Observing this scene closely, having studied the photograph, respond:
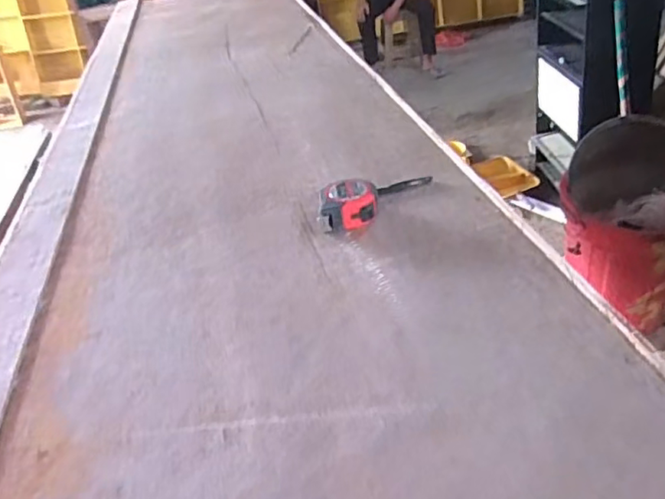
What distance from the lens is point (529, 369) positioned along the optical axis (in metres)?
0.450

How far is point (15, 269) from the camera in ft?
2.239

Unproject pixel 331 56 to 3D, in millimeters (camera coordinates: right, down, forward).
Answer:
(-1, -418, 1277)

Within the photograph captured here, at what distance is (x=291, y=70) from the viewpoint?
4.003 feet

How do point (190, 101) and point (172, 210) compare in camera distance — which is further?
point (190, 101)

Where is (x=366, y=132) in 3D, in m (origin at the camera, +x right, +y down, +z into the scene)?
(0.053, -0.178, 0.894)

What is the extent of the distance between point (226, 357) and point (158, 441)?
0.298 ft

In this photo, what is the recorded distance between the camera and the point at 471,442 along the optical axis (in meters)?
0.400

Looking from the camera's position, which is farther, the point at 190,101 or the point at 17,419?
the point at 190,101

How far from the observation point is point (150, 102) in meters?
1.131

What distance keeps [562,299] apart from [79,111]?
0.963 meters

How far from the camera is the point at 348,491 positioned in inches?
15.00

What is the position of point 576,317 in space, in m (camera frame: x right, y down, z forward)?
(0.210, 0.058, 0.498)

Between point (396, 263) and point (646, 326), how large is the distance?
185.6 cm

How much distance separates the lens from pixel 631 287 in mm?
2002

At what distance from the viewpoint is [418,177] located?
0.737 metres

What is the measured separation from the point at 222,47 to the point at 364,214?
3.061 feet

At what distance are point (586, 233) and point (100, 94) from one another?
1598 millimetres

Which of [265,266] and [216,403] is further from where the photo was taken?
[265,266]

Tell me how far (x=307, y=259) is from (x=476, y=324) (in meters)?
0.195

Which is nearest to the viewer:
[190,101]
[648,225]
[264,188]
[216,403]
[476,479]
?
[476,479]

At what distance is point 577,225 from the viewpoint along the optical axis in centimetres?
204.1

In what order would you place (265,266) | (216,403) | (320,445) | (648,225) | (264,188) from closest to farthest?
1. (320,445)
2. (216,403)
3. (265,266)
4. (264,188)
5. (648,225)
